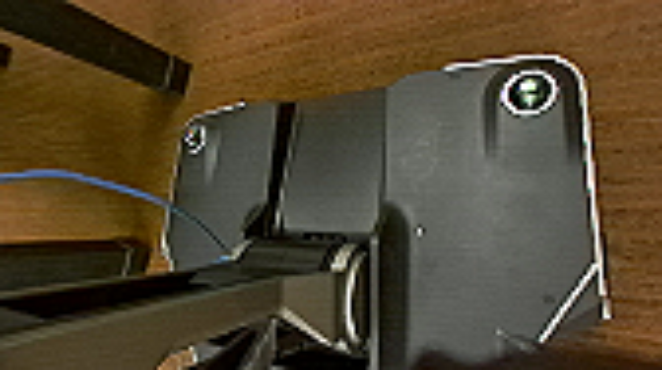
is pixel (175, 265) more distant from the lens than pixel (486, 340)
Yep.
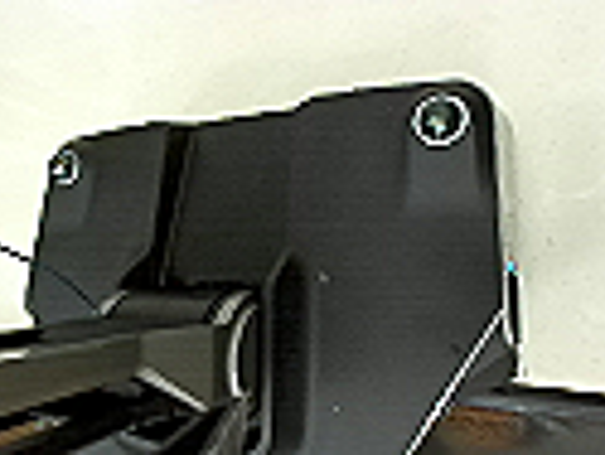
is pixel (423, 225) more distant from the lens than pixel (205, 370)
Yep.
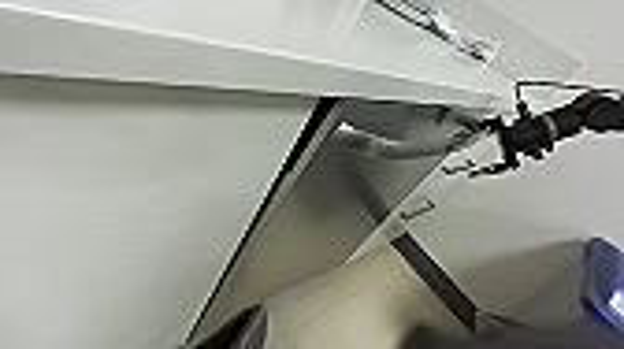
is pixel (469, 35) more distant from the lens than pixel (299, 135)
Yep.
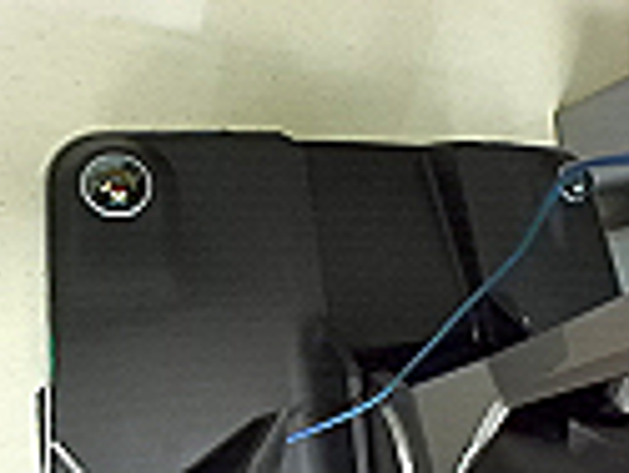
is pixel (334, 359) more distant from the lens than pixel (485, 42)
Nope.
